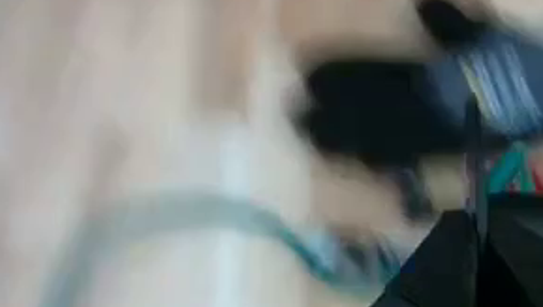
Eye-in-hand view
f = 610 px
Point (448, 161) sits 13.3 inches from the camera.
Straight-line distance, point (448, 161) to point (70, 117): 8.8 inches.
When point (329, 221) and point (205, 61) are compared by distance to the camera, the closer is point (329, 221).
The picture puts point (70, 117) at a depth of 15.4 inches.
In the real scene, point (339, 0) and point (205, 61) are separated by 4.0 inches, point to point.
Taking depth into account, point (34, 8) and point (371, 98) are 9.4 inches apart.
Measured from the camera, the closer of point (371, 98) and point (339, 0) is point (371, 98).
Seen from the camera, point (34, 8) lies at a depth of 17.5 inches.
